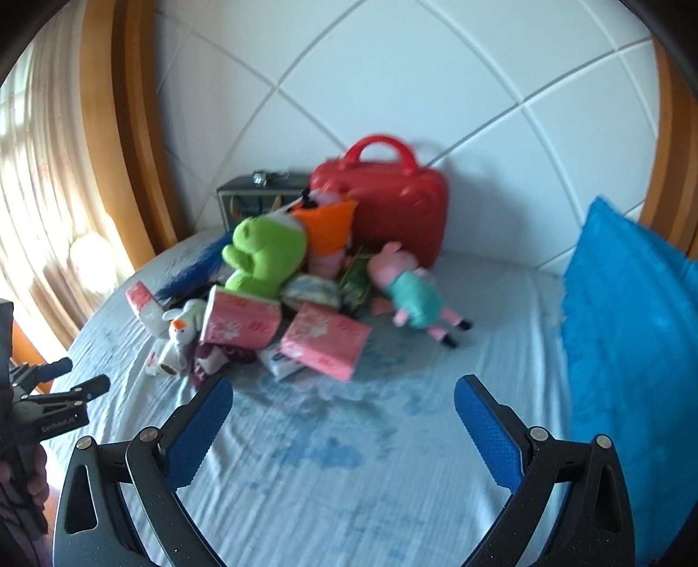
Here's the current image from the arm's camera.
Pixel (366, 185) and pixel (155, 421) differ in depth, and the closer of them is pixel (155, 421).
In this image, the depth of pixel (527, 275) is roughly 60.2 centimeters.
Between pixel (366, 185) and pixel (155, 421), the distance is 57.5 centimeters.
